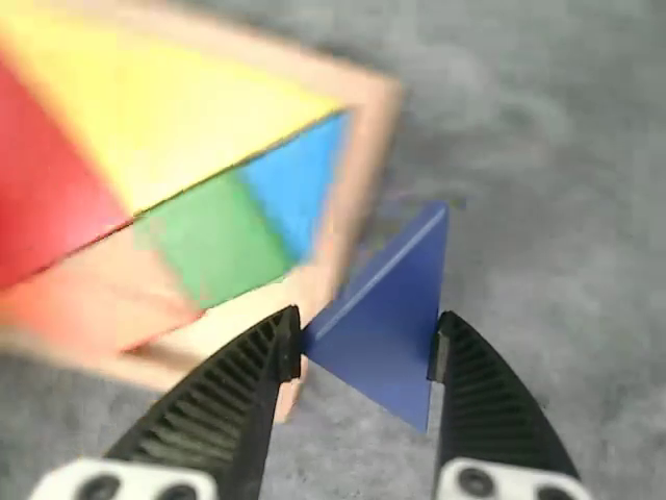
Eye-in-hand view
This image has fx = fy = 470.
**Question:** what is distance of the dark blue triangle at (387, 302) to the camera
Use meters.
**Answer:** 0.114 m

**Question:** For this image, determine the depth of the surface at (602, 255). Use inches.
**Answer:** 6.1 in

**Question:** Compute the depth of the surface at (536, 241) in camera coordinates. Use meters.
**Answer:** 0.153 m

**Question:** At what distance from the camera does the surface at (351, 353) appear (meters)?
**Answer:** 0.120 m

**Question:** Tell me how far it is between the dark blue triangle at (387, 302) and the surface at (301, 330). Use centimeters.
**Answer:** 2.4 cm

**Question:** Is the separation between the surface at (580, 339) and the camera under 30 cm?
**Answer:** yes

